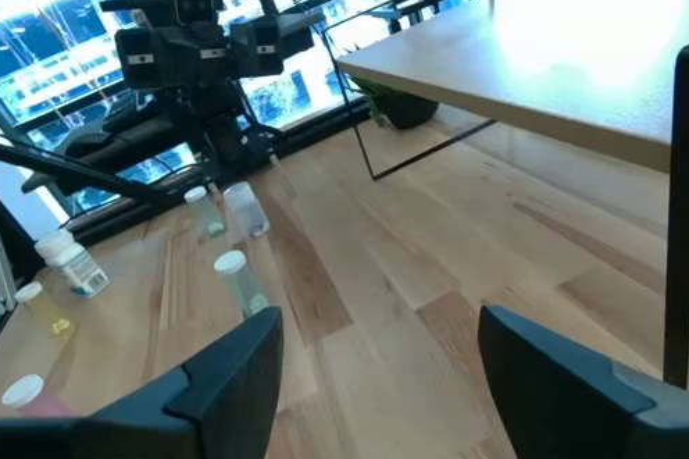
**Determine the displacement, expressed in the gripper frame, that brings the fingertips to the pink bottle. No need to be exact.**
Left: 240 mm, then down: 159 mm, then forward: 167 mm.

